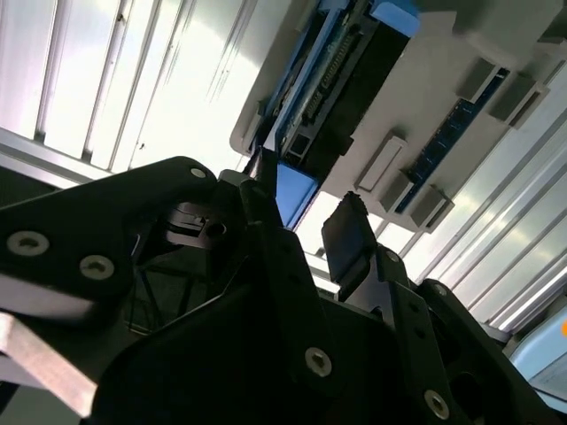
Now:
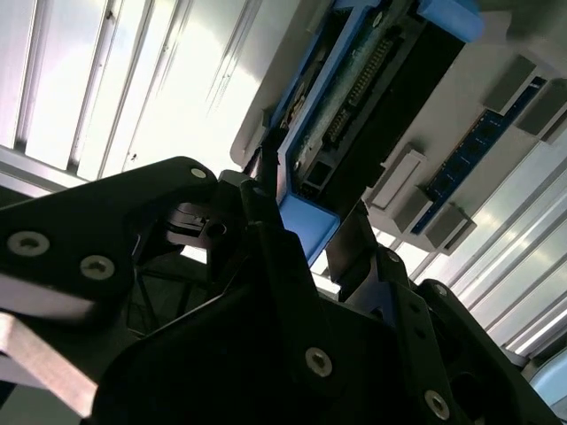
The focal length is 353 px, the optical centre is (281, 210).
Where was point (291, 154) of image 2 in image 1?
[279, 133]
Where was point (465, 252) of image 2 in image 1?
[447, 231]
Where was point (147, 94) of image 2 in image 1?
[154, 88]
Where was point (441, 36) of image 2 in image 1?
[391, 32]
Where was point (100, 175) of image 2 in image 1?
[111, 164]
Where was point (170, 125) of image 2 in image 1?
[175, 116]
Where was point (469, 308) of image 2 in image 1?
[453, 286]
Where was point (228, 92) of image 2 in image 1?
[226, 85]
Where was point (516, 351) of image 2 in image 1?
[500, 327]
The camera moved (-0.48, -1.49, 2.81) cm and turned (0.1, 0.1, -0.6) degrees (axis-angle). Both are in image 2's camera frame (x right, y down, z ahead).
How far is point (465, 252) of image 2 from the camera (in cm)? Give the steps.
In image 1: (447, 231)
Lens distortion: small
Corrected for the turn = (447, 231) rotated by (-0.1, -0.1, 0.6) degrees = (446, 233)
Parallax in x = 446 - 465 = -19 px
Pixels from centre = 446 - 281 = 165 px
Depth = (focal length * move right - pixels from centre * move ahead) / parallax = (353 * (-0.48) - 165 * 2.81) / (-19) = (-169.44 - 463.65) / (-19) = -633.09 / (-19) = 33.3 cm
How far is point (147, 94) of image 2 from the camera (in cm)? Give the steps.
In image 1: (154, 88)
Lens distortion: small
Corrected for the turn = (154, 88) rotated by (-0.1, -0.1, 0.6) degrees = (155, 87)
Parallax in x = 155 - 147 = 8 px, too small to triangulate
Depth by eye: about 25.3 cm
